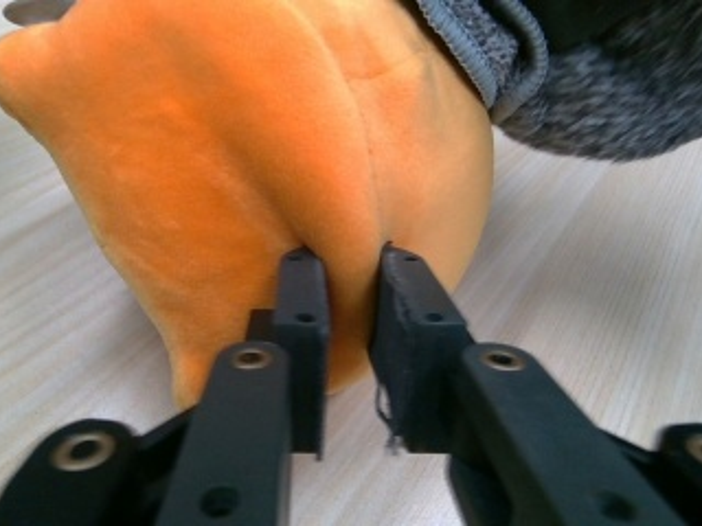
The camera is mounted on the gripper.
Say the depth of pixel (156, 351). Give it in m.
Around 0.155 m.

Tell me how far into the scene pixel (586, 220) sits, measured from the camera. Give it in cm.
25.5 cm, roughly.

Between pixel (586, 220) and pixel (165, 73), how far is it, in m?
It comes to 0.231 m.

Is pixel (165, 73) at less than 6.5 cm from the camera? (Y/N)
N

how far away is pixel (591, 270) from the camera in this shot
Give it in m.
That's 0.230 m.

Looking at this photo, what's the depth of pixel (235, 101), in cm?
Maybe 8.3 cm.

